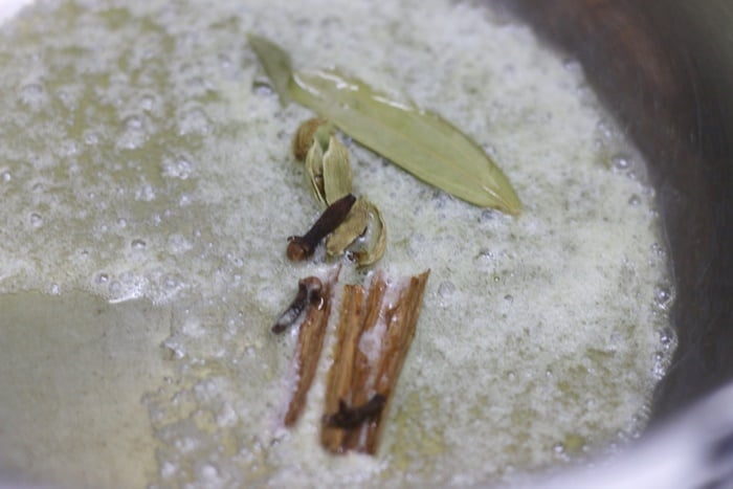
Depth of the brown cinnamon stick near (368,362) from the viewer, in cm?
25 centimetres
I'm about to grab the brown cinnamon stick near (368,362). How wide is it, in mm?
12 millimetres
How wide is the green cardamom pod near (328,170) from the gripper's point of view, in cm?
1 centimetre
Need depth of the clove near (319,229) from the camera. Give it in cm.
26 centimetres
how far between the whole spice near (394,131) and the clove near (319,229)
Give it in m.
0.03 metres
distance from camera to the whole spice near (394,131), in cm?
28 centimetres
